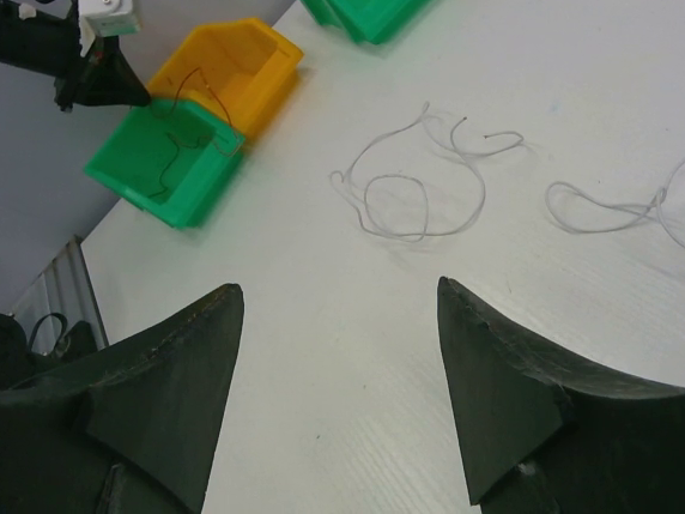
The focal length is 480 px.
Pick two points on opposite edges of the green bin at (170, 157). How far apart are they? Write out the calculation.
True size ≈ 12.9 cm
Opposite edges: (136, 206), (201, 106)
Apparent size = √((201 - 136)² + (206 - 106)²) = 119 px
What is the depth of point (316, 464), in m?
0.292
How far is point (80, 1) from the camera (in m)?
0.405
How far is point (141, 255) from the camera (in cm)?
54.4
